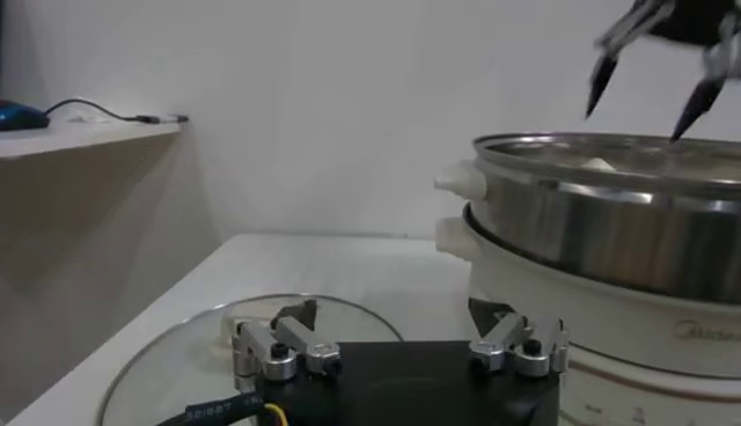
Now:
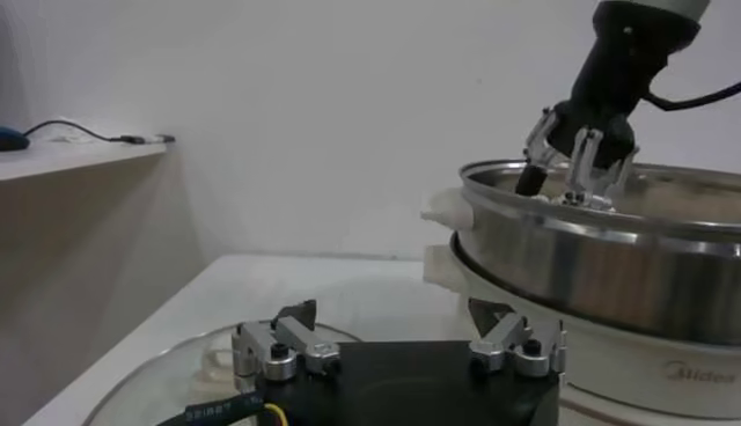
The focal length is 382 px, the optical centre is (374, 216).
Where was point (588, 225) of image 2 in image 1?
[602, 186]
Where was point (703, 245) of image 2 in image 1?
[719, 204]
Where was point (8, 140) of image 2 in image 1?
[29, 118]
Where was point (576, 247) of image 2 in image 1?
[589, 209]
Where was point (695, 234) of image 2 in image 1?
[711, 192]
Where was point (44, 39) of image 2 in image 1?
[59, 20]
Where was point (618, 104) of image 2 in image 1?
moved
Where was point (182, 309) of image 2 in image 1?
[199, 283]
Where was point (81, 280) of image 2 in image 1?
[100, 259]
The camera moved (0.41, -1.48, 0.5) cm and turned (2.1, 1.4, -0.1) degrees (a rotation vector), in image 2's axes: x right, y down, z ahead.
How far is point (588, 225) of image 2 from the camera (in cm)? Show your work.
Same point in image 1: (602, 186)
Lens distortion: small
Without the rotation = (602, 186) rotated by (-2.1, -1.4, 0.1) degrees = (589, 201)
Parallax in y = 201 - 225 = -24 px
Pixels from centre = 201 - 216 = -15 px
Depth = (focal length × move down - pixels from centre × move ahead) / parallax = (382 × (-1.48) - (-15) × 0.5) / (-24) = (-565.36 - (-7.5)) / (-24) = -557.86 / (-24) = 23.2 cm
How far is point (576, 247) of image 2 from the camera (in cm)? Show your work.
Same point in image 1: (589, 209)
Lens distortion: small
Without the rotation = (589, 209) rotated by (-2.1, -1.4, 0.1) degrees = (577, 223)
Parallax in y = 223 - 247 = -24 px
Pixels from centre = 223 - 216 = 7 px
Depth = (focal length × move down - pixels from centre × move ahead) / parallax = (382 × (-1.48) - 7 × 0.5) / (-24) = (-565.36 - 3.5) / (-24) = -568.86 / (-24) = 23.7 cm
